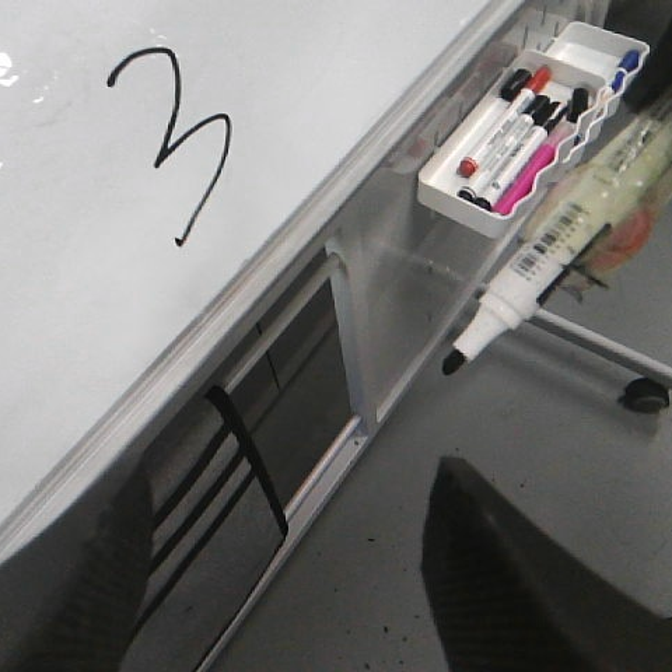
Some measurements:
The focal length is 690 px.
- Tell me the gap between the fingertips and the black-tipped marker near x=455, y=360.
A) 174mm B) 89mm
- B
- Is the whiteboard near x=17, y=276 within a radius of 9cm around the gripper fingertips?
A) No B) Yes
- A
